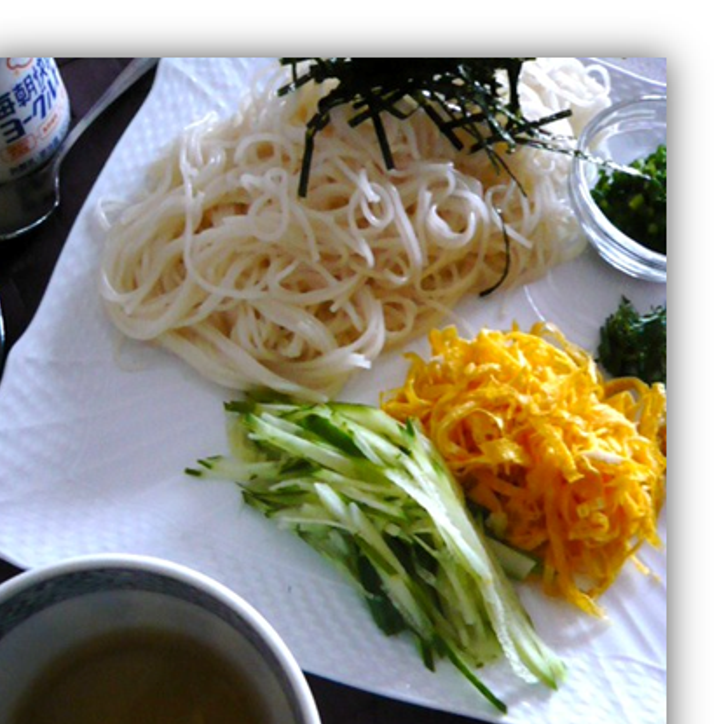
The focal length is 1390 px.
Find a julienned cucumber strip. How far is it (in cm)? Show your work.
Position in the image: (386, 529)
Edge pixels: (246, 400), (557, 686)
Apparent span = √((557 − 246)² + (686 − 400)²) = 423 px
Actual span ≈ 11.1 cm
Distance = focal length × actual span ÷ apparent span = 1390 × 11.1 ÷ 423 = 36.5 cm
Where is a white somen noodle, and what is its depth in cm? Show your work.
Position in the image: (332, 239)
Edge pixels: (105, 295), (607, 100)
Apparent span = √((607 − 105)² + (295 − 100)²) = 539 px
Actual span ≈ 15.4 cm
Distance = focal length × actual span ÷ apparent span = 1390 × 15.4 ÷ 539 = 39.7 cm
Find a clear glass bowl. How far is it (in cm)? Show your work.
Position in the image: (620, 149)
Edge pixels: (616, 267), (621, 103)
Apparent span = √((621 − 616)² + (267 − 103)²) = 164 px
Actual span ≈ 4.9 cm
Distance = focal length × actual span ÷ apparent span = 1390 × 4.9 ÷ 164 = 41.5 cm
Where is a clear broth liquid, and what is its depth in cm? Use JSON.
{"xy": [122, 717], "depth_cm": 32.3}
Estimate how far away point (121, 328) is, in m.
0.39
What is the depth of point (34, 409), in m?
0.38
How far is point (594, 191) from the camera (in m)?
0.41
